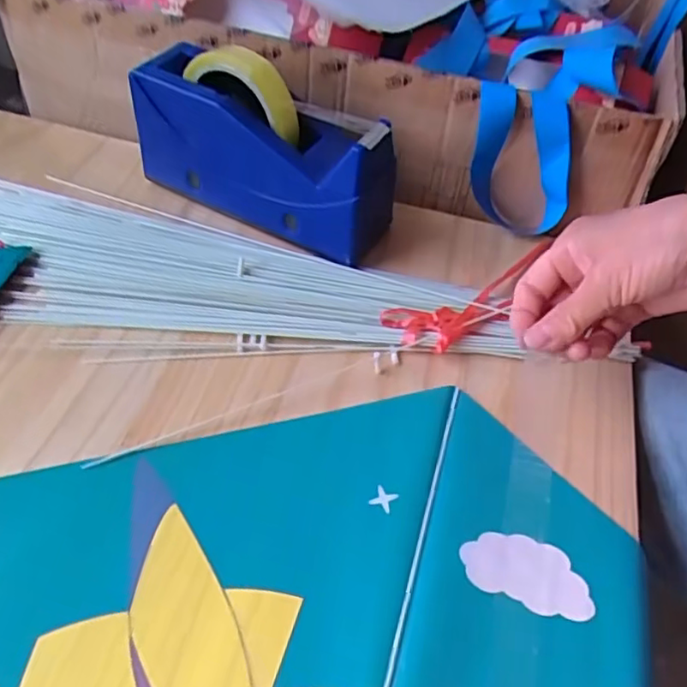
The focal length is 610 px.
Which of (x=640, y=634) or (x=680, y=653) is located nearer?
(x=640, y=634)

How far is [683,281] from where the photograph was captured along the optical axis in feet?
0.996

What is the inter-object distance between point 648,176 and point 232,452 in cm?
37.2

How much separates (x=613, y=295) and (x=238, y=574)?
0.244 meters

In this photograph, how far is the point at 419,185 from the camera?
53.0cm

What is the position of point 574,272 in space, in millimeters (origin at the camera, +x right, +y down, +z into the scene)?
(133, -41, 349)

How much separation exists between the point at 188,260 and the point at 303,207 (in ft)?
0.316

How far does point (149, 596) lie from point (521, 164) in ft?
1.324

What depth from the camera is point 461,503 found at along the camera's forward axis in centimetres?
34.8

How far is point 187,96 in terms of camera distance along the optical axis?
44.4 centimetres

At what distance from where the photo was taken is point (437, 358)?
0.418 meters

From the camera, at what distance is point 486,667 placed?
0.299 meters

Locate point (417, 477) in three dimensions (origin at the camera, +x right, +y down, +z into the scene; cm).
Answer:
(4.4, 7.9, 35.7)

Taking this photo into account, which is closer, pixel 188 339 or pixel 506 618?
pixel 506 618

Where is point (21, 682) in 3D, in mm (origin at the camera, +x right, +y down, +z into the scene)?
(-149, 157, 281)

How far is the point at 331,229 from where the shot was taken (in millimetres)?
452

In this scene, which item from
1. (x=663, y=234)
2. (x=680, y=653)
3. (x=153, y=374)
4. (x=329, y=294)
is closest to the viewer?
(x=663, y=234)

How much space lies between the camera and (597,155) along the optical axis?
0.472 metres

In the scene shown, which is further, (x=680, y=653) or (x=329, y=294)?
(x=680, y=653)

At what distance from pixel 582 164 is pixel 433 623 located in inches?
14.07

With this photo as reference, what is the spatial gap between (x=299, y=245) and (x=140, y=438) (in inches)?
7.52

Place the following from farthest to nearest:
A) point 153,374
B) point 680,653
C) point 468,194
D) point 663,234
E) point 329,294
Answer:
point 680,653
point 468,194
point 329,294
point 153,374
point 663,234

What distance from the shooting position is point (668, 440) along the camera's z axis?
397 millimetres
